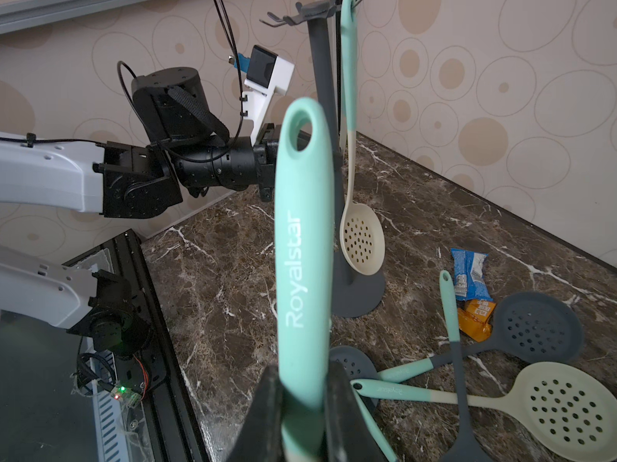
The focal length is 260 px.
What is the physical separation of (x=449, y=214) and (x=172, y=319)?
2.054ft

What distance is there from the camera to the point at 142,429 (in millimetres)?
388

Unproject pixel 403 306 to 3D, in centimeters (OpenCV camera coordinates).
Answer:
(17.1, 12.7, 47.5)

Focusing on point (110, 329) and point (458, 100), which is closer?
point (110, 329)

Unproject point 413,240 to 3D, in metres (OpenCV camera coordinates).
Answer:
(0.225, 0.019, 0.562)

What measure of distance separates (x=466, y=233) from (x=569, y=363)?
250 mm

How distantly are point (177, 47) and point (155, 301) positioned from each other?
1.632ft

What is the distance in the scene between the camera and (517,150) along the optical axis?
550 millimetres

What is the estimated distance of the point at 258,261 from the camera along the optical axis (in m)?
0.57

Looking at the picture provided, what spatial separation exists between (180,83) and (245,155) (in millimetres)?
90

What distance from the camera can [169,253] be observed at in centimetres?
61.0

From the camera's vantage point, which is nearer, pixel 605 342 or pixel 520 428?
pixel 520 428

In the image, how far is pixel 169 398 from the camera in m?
0.41

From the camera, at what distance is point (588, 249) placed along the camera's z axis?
527 millimetres

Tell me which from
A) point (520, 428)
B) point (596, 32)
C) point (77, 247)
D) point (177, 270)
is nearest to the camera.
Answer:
point (520, 428)

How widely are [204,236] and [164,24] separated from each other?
0.41 metres

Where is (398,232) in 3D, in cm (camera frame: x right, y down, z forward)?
(20.0, 0.3, 58.0)

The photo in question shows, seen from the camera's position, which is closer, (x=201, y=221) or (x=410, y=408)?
(x=410, y=408)

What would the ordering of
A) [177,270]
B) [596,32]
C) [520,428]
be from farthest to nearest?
[177,270], [596,32], [520,428]

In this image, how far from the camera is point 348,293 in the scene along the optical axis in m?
0.49

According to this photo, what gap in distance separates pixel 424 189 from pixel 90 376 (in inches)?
29.98

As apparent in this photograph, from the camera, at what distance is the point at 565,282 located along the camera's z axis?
47.2 centimetres

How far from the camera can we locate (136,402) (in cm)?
40.1
